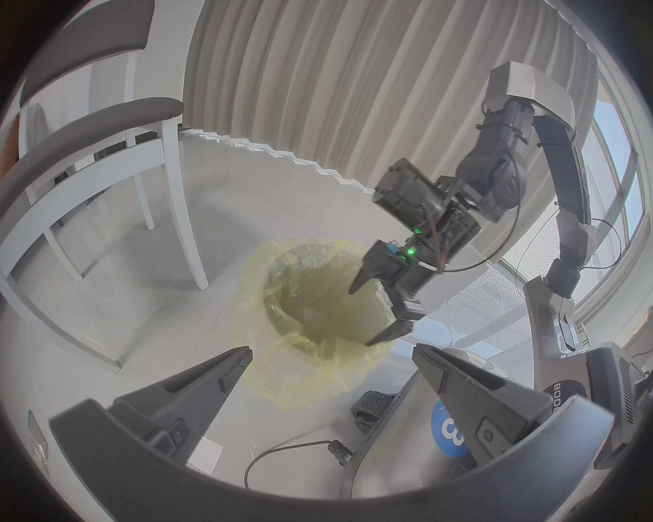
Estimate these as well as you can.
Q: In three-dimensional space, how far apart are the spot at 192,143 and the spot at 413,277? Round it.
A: 184 cm
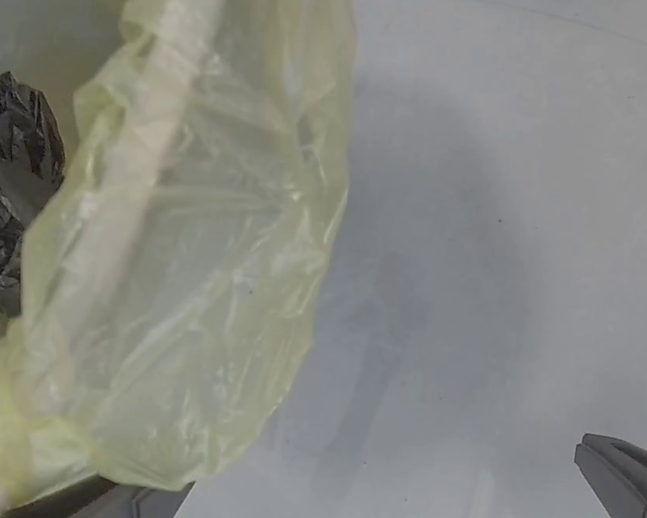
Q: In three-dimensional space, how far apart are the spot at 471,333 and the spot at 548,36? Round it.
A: 21 cm
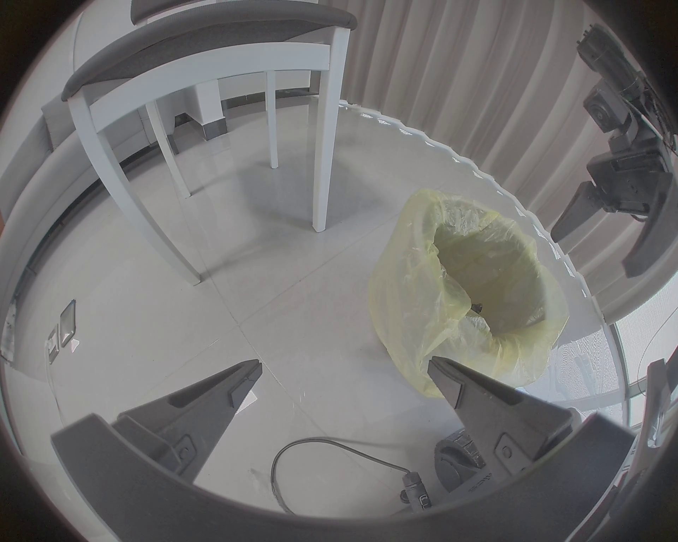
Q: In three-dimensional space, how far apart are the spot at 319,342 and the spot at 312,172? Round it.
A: 57 cm
